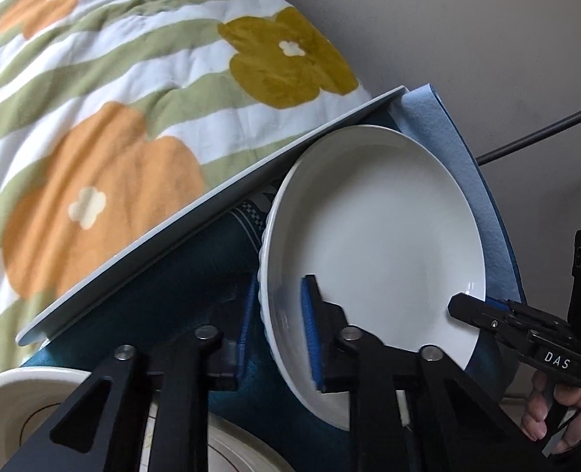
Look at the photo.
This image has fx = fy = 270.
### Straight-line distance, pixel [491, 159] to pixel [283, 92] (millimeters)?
346 mm

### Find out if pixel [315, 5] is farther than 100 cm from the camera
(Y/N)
N

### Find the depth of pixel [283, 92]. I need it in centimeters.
34.1 cm

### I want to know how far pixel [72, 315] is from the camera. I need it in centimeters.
7.9 cm

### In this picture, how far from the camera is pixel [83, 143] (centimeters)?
23.7 cm

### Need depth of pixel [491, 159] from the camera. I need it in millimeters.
328 mm

